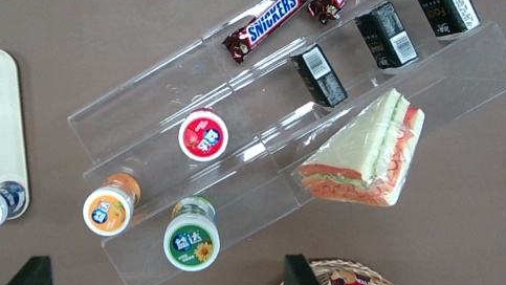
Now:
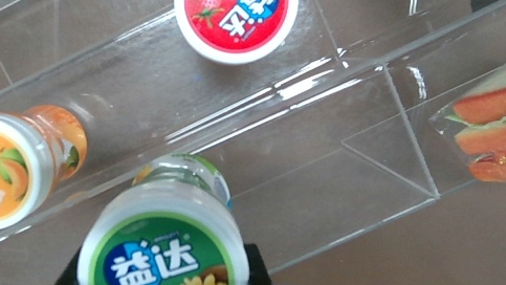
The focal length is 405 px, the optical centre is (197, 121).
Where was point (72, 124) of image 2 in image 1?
[133, 182]
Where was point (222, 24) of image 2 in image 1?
[198, 147]
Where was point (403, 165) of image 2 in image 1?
[283, 193]
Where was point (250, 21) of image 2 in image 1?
[209, 145]
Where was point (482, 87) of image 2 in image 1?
[306, 162]
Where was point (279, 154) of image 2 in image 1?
[229, 192]
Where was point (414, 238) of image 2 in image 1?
[323, 223]
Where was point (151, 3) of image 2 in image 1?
[163, 105]
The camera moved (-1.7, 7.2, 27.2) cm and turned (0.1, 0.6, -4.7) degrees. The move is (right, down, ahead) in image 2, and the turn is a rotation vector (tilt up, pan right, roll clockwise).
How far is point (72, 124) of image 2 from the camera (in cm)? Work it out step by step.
Match in image 1: (133, 182)
Lens distortion: small
Corrected for the turn = (133, 182) rotated by (-0.1, -0.6, 4.7) degrees = (124, 177)
Parallax in y = 177 - 124 = 53 px
Pixels from centre = 177 - 121 = 56 px
Depth = (focal length * move down - pixels from centre * move ahead) / parallax = (405 * 7.2 - 56 * 27.2) / 53 = (2916 - 1523.2) / 53 = 1392.8 / 53 = 26.3 cm
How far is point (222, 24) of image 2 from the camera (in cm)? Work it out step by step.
Match in image 1: (198, 147)
Lens distortion: small
Corrected for the turn = (198, 147) rotated by (-0.1, -0.6, 4.7) degrees = (192, 148)
Parallax in y = 148 - 24 = 124 px
Pixels from centre = 148 - 121 = 27 px
Depth = (focal length * move down - pixels from centre * move ahead) / parallax = (405 * 7.2 - 27 * 27.2) / 124 = (2916 - 734.4) / 124 = 2181.6 / 124 = 17.6 cm
